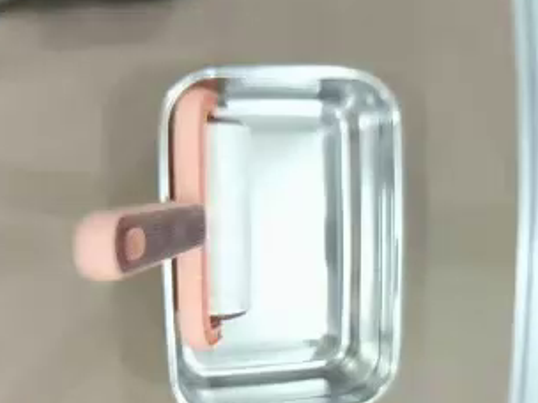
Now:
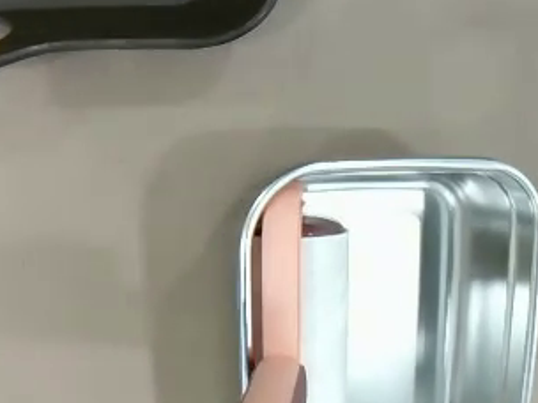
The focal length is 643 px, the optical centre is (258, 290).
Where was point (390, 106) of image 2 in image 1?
[292, 50]
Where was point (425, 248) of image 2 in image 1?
[325, 157]
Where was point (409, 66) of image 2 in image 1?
[308, 21]
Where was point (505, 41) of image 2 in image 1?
[389, 2]
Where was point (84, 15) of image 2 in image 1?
out of view
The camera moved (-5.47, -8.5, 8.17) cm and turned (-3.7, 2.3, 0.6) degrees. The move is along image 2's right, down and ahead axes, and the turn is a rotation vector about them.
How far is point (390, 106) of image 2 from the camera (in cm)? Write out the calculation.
In image 1: (292, 50)
Lens distortion: too large to triangulate
Depth by eye ≈ 27.5 cm
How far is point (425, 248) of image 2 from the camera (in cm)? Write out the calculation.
In image 1: (325, 157)
Lens distortion: small
Corrected for the turn = (325, 157) rotated by (3.7, -2.3, -0.6) degrees = (298, 113)
Shift in y = 113 − 248 = -135 px
Pixels from centre = 113 − 290 = -177 px
Depth = (focal length × move down − pixels from centre × move ahead) ÷ shift = (643 × (-8.5) − (-177) × 8.17) ÷ (-135) = (-5465.5 − (-1446.09)) ÷ (-135) = -4019.41 ÷ (-135) = 29.8 cm
